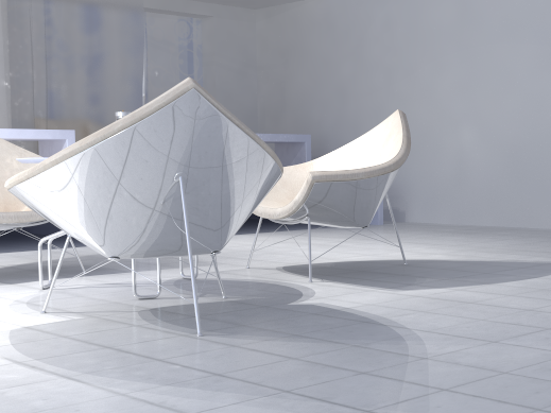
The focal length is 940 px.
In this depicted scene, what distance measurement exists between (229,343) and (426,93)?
5333 mm

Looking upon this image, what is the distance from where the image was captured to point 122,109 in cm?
631

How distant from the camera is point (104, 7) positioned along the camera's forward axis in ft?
21.0

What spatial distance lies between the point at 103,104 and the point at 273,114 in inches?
113

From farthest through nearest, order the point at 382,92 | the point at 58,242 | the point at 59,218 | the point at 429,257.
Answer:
1. the point at 382,92
2. the point at 58,242
3. the point at 429,257
4. the point at 59,218

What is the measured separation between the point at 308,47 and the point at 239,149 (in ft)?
19.4

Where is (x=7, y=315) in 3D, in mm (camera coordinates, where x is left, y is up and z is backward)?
(899, -371, -3277)

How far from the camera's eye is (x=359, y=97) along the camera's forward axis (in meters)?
8.25

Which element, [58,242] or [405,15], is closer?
[58,242]

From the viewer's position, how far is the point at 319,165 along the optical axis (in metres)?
4.73

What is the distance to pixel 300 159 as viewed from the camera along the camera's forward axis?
26.8ft

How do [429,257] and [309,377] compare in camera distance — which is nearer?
[309,377]

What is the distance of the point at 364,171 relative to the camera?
395cm

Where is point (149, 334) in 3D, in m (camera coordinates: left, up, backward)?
(0.37, -0.38, -2.84)

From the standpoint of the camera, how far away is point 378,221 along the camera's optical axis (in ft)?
24.8

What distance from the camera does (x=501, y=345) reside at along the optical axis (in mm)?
2523

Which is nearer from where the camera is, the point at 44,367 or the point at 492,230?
the point at 44,367

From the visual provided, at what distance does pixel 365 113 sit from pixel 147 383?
245 inches

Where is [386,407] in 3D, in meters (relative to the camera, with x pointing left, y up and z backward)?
(-0.23, -0.41, -1.92)

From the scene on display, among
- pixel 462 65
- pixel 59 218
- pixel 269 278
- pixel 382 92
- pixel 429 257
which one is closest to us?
pixel 59 218

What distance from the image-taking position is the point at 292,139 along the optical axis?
800 centimetres

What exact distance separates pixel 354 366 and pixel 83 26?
16.2 feet

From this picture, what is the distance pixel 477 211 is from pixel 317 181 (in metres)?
3.71
